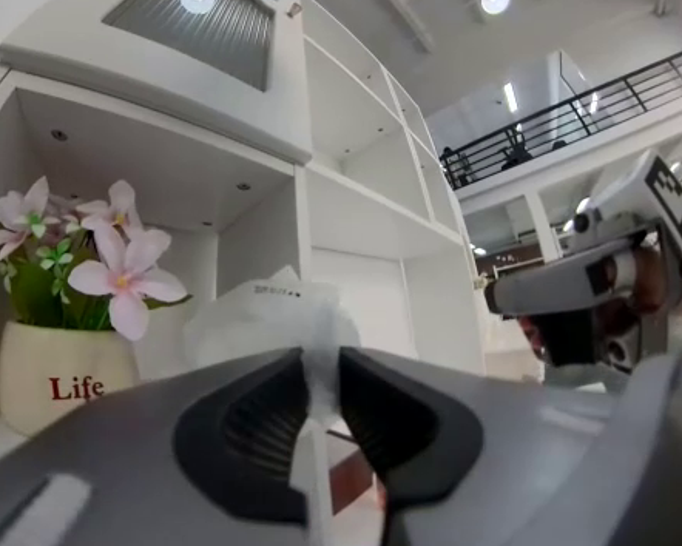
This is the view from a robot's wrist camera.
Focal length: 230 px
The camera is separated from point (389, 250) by 68.9cm.
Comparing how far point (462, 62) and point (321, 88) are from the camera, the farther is point (462, 62).
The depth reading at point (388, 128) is 58.5cm.
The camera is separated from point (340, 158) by 69.6cm.
